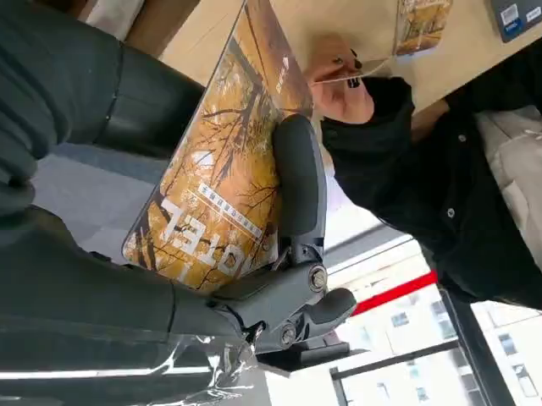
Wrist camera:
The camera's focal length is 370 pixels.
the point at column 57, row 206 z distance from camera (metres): 1.91
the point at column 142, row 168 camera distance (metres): 1.80
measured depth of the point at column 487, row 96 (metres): 0.60
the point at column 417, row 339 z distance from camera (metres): 3.38
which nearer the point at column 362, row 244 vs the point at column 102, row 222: point at column 102, row 222
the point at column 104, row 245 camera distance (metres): 2.43
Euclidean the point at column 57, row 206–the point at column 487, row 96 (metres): 1.97
